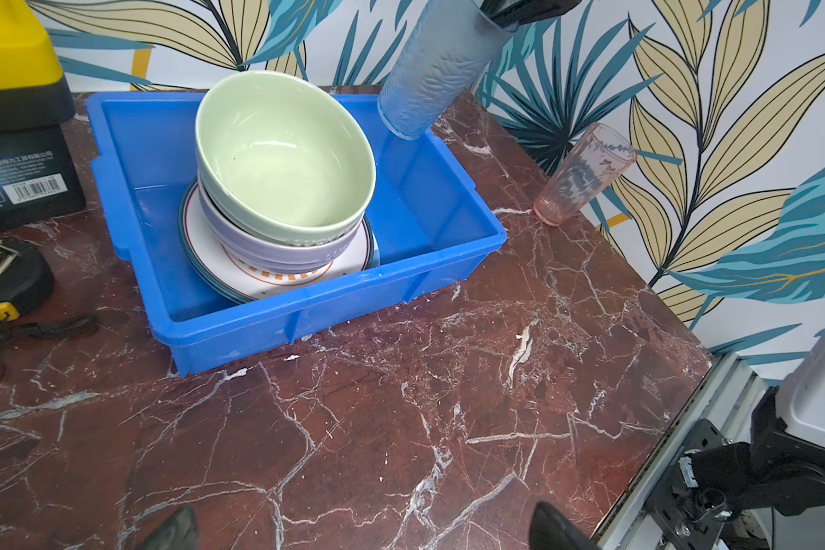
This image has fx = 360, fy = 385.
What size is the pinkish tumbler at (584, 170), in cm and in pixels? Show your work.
True span ≈ 19.0 cm
Edge pixels: (538, 216), (620, 135)
Apparent span = √((620 − 538)² + (216 − 135)²) = 115 px
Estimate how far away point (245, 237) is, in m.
0.292
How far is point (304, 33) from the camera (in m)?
0.568
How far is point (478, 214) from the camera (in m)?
0.420
